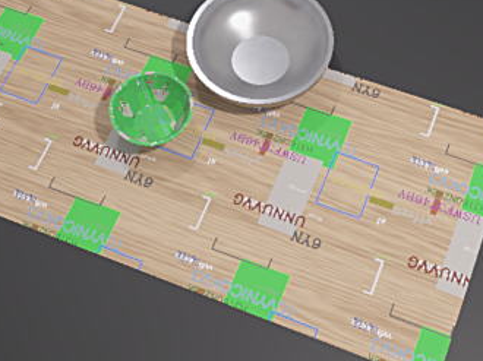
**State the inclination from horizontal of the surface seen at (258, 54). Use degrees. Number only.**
0

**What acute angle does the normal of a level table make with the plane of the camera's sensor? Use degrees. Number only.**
65

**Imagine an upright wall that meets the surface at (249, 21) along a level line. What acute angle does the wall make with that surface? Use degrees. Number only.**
63

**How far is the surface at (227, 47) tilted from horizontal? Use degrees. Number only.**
22

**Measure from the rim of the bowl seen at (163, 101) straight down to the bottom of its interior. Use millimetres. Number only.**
30

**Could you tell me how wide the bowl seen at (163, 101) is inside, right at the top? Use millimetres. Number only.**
76

